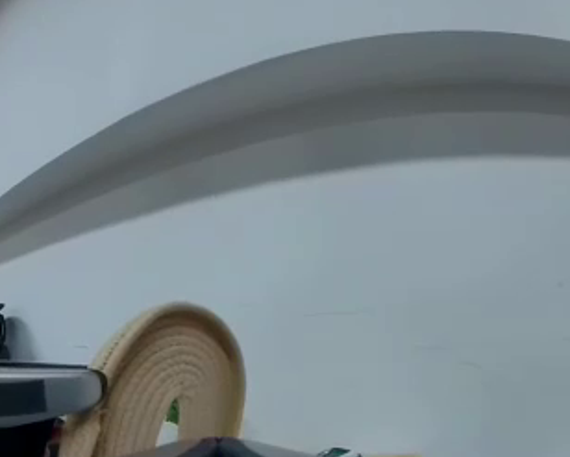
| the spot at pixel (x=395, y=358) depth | 0.499 metres |
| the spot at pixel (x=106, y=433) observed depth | 0.125 metres |
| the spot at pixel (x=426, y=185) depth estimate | 0.545 metres |
